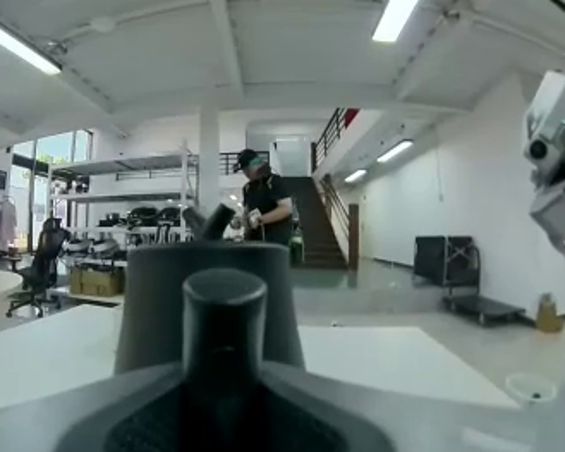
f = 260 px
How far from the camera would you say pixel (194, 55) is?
244.9 cm.
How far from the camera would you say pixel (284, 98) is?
318.8 cm.
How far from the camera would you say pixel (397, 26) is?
166.5 cm.
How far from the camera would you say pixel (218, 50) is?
243.3 cm.
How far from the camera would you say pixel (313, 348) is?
44.3 cm.
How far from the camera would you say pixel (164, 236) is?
256.2 cm.
